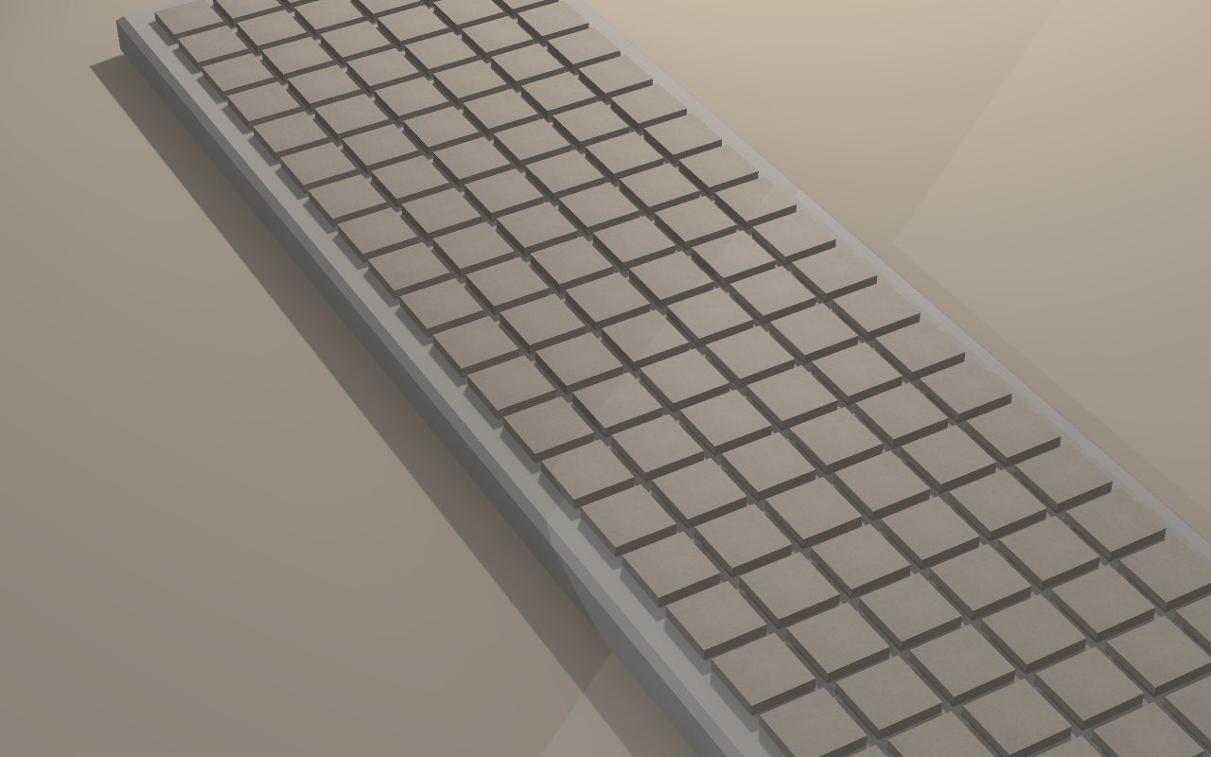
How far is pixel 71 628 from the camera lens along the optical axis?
54.6 cm

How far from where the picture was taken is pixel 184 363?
0.624m

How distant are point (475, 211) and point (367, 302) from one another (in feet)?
0.149

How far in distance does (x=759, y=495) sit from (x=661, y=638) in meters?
0.051

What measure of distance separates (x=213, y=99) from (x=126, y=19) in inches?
2.27

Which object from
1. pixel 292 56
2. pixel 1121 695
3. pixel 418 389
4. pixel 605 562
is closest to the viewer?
pixel 1121 695

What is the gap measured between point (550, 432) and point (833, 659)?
9.8 cm

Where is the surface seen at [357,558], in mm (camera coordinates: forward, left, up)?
(564, 58, -42)

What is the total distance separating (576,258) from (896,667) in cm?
16.6

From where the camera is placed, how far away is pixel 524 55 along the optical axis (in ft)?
2.339

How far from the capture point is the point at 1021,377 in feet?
2.024

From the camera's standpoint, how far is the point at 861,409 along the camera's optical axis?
22.83 inches

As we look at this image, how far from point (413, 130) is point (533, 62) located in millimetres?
49

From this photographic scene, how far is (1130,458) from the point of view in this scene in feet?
1.939

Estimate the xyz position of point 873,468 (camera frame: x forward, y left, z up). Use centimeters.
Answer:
(56.2, -6.3, -2.1)

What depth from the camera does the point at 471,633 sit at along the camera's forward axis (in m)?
0.544

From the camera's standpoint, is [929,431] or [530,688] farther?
[929,431]

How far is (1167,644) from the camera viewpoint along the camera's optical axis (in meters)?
0.515

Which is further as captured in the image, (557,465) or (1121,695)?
(557,465)

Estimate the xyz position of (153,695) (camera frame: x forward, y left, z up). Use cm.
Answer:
(52.9, 9.9, -7.0)

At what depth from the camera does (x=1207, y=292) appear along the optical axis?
645 millimetres

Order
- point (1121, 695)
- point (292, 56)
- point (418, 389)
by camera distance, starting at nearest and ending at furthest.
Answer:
1. point (1121, 695)
2. point (418, 389)
3. point (292, 56)
